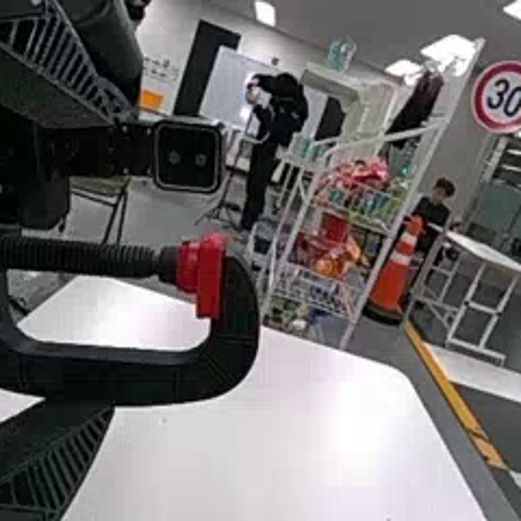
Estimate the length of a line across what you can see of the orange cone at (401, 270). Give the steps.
Physical size ≈ 75.2 cm
Edge pixels: (380, 320), (422, 225)
Size in the image = √((422 - 380)² + (320 - 225)²) = 104 px
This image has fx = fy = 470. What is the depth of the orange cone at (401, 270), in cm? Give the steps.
Depth = focal length × physical size / size in the image = 470 × 75.2 / 104 = 339.8 cm
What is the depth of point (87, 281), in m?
0.760
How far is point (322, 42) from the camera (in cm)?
576.8
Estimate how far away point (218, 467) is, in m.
0.473
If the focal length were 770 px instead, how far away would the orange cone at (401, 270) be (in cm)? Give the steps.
Depth = focal length × physical size / size in the image = 770 × 75.2 / 104 = 556.8 cm
